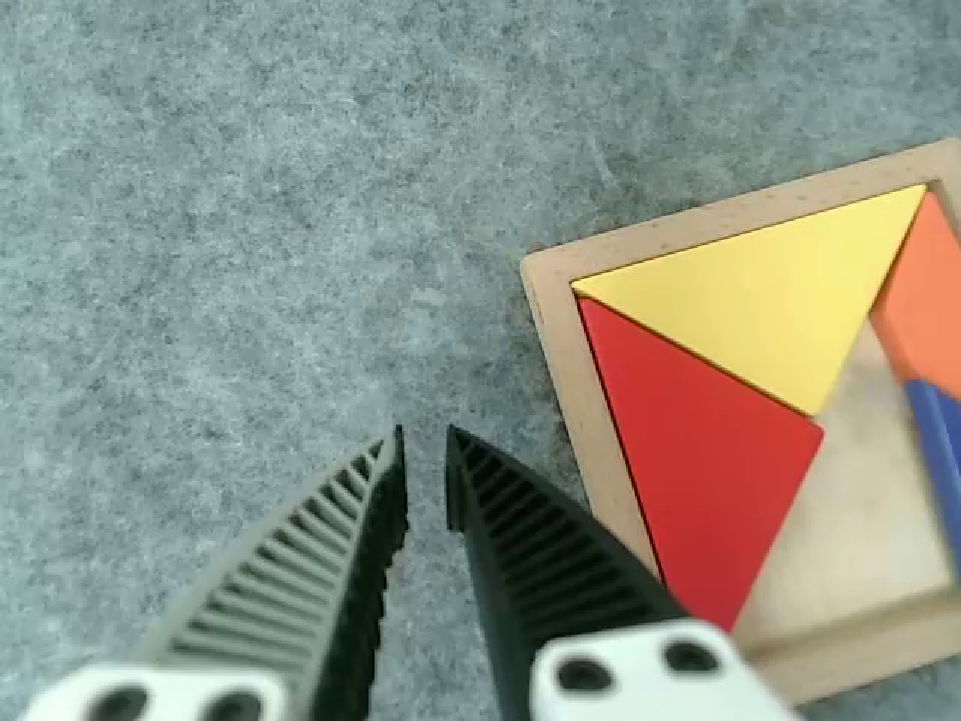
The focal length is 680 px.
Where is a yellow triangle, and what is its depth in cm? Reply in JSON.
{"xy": [772, 301], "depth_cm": 17.3}
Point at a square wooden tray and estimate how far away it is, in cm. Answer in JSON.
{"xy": [852, 607], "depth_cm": 16.7}
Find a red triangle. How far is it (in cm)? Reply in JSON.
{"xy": [718, 454], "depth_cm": 16.6}
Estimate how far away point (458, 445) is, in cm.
12.9
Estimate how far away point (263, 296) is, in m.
0.176
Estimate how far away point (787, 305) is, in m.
0.172
